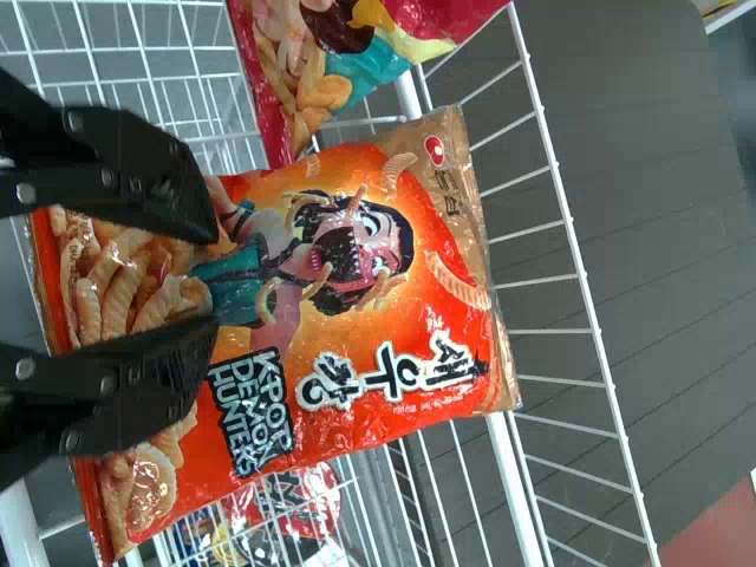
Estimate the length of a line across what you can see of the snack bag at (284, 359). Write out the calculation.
Actual size ≈ 13.4 cm
Edge pixels: (238, 175), (311, 465)
Apparent size = √((311 - 238)² + (465 - 175)²) = 299 px
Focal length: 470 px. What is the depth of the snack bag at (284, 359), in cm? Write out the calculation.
Depth = focal length × actual size / apparent size = 470 × 13.4 / 299 = 21.1 cm
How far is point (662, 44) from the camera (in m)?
0.75
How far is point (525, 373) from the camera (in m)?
0.54
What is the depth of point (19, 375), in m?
0.10
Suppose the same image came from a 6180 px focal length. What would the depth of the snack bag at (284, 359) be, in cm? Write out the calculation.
Depth = focal length × actual size / apparent size = 6180 × 13.4 / 299 = 277.0 cm
